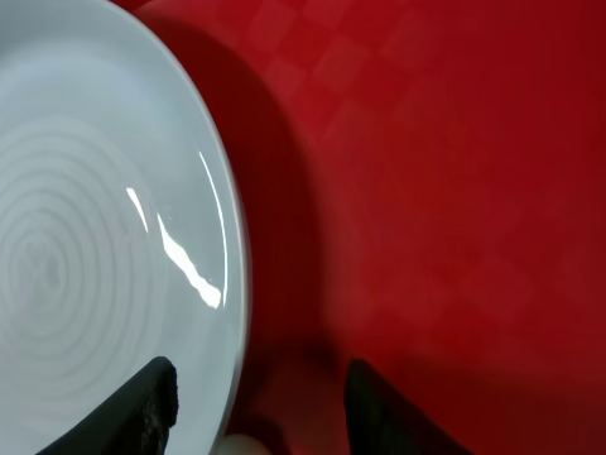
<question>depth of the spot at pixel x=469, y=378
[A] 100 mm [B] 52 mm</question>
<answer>A</answer>
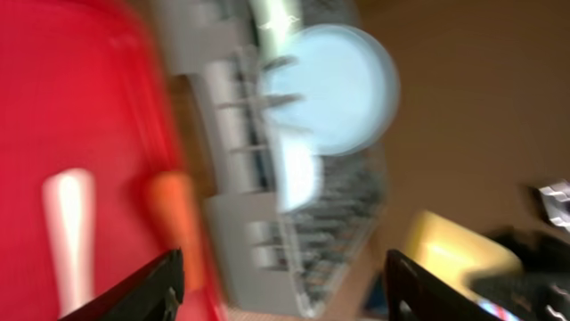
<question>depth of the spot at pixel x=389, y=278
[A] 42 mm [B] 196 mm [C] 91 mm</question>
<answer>C</answer>
